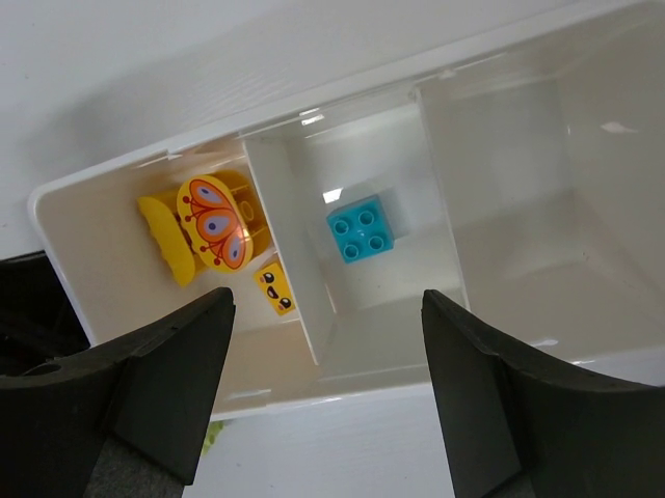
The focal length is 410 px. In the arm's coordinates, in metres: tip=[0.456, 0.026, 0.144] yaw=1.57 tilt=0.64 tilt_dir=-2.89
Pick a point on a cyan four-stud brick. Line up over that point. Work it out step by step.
Cyan four-stud brick: at (362, 229)
Going straight down, the gripper lands at: (364, 236)
Error right in the image: about -0.002 m
Error up in the image: about 0.004 m
Image right, in the arm's axes = (cos(yaw), sin(yaw)) = (cos(1.57), sin(1.57)) = (0.001, 1.000)
Image up, in the arm's axes = (-sin(yaw), cos(yaw)) = (-1.000, 0.001)
Move = error right * image right + error up * image up = -0.002 * (0.001, 1.000) + 0.004 * (-1.000, 0.001) = (-0.004, -0.002) m
New position = tip + move = (0.456, 0.026) + (-0.004, -0.002) = (0.452, 0.024) m
Length of the move = sqrt((-0.004)^2 + (-0.002)^2) = 0.004 m
Already lined up (within 0.02 m)? 0.004 < 0.02, so yes
